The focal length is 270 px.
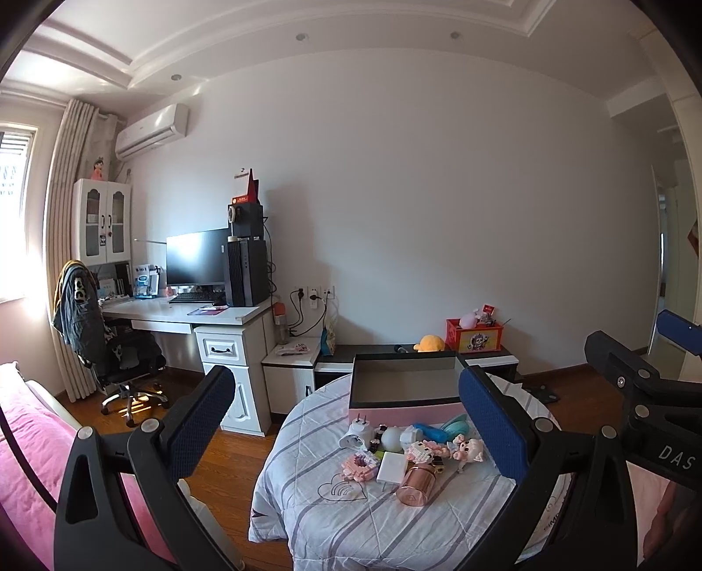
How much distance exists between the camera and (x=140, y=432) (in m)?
0.057

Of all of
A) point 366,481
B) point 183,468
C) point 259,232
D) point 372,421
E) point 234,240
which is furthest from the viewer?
point 259,232

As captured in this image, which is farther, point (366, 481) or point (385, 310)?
point (385, 310)

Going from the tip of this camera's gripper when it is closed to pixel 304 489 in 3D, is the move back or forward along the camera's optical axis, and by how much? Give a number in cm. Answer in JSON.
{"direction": "forward", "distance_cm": 18.5}

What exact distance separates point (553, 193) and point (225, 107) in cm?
257.5

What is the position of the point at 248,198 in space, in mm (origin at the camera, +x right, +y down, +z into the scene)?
(-552, -516, 1420)

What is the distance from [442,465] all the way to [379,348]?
1.342 meters

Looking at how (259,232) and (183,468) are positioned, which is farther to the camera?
(259,232)

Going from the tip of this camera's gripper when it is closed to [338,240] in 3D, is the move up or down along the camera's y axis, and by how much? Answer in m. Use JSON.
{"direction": "up", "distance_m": 0.339}

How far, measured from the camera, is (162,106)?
1.641 meters

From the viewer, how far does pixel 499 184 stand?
151.6cm

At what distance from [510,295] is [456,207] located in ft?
2.328

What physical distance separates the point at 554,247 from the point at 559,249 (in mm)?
54

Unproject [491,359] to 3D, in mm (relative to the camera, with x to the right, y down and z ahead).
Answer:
(855, 409, 1377)

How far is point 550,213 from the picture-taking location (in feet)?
4.899

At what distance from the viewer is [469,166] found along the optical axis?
4.995 feet

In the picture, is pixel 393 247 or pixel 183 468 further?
pixel 393 247

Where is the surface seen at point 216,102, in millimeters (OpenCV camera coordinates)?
(-1028, -1492, 1601)

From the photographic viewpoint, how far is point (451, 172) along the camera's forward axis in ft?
5.062

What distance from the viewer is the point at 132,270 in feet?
6.070

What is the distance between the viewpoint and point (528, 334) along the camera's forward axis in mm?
1630

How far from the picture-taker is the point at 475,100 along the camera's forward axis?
4.709 ft

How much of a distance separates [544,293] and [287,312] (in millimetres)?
1842

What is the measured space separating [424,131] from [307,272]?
122.3cm

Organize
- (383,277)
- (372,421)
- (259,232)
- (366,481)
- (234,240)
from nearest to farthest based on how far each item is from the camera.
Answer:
1. (366,481)
2. (372,421)
3. (234,240)
4. (259,232)
5. (383,277)

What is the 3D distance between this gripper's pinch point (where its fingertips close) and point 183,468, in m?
0.090

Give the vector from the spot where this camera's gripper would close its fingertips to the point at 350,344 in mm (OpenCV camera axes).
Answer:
(39, 330, 1622)
